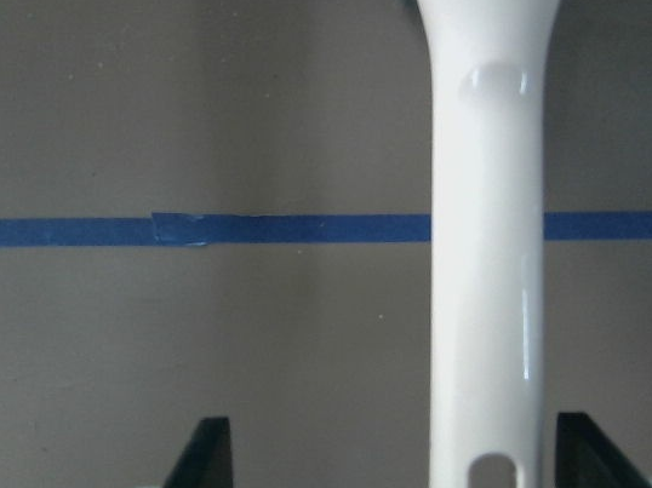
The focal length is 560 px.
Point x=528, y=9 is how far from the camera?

Approximately 4.3 in.

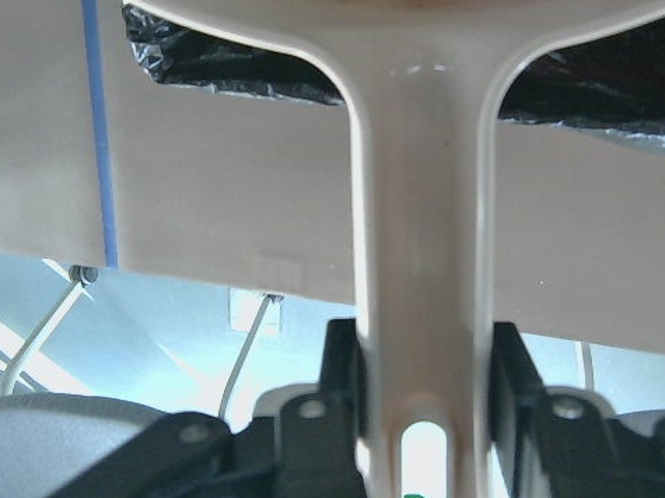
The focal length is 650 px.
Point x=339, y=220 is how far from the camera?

Approximately 17.2 in.

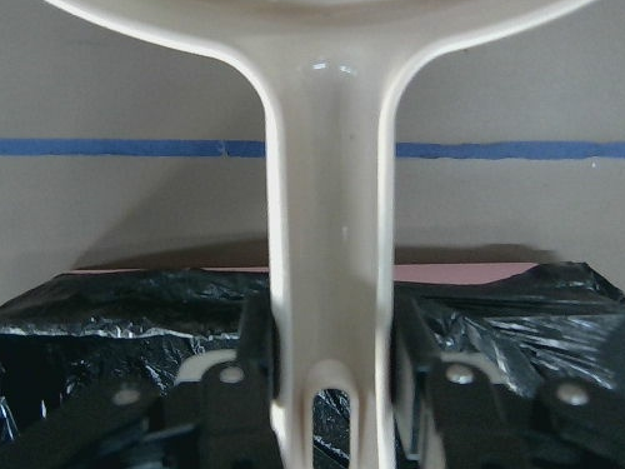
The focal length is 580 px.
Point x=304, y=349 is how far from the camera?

Approximately 5.9 in.

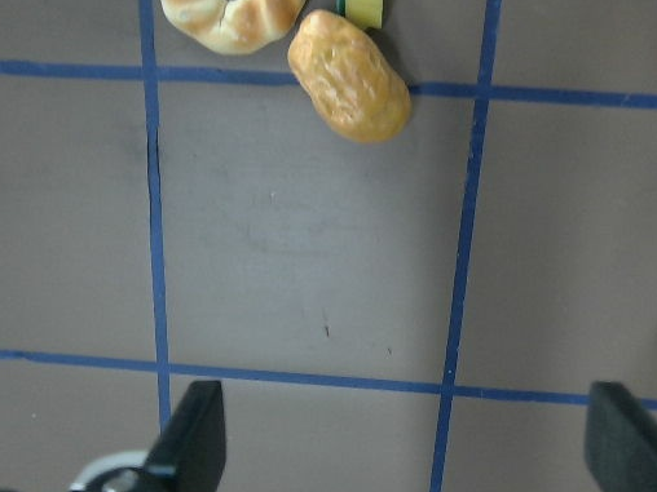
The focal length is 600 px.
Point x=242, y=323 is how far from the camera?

Approximately 18.9 in.

